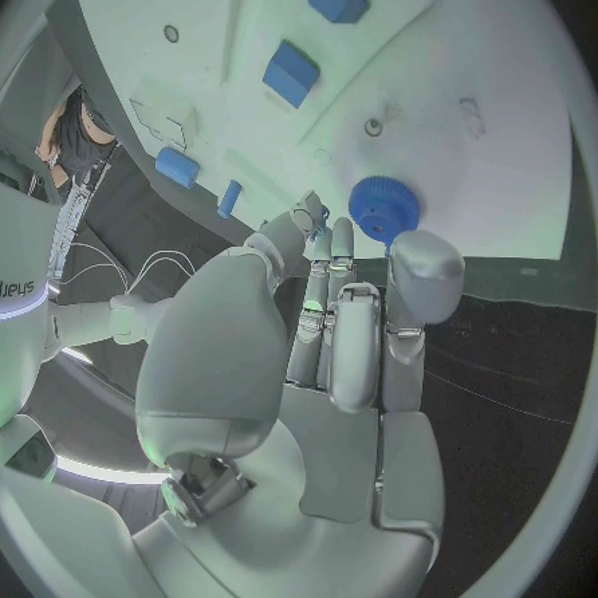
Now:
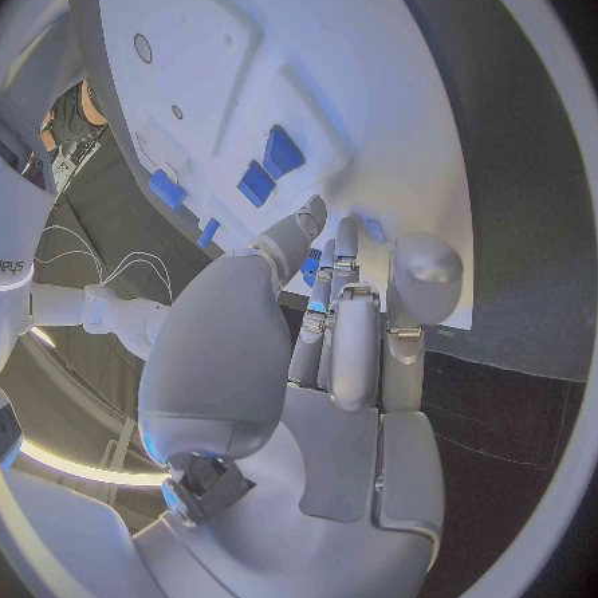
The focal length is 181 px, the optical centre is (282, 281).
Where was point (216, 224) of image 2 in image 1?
[237, 188]
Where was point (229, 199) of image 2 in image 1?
[251, 140]
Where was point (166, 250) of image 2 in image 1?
[191, 248]
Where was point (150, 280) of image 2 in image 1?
[180, 281]
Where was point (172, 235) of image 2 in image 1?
[195, 232]
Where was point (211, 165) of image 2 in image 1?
[222, 98]
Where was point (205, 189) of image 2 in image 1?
[220, 143]
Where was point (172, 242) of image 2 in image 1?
[196, 239]
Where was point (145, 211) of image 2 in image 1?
[165, 214]
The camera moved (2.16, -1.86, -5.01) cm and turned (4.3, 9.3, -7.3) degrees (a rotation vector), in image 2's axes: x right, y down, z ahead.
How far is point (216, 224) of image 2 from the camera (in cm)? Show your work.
Match in image 1: (237, 188)
Lens distortion: too large to triangulate
Estimated depth ~ 25.7 cm
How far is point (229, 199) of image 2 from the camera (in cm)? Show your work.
Match in image 1: (251, 140)
Lens distortion: too large to triangulate
Estimated depth ~ 19.3 cm
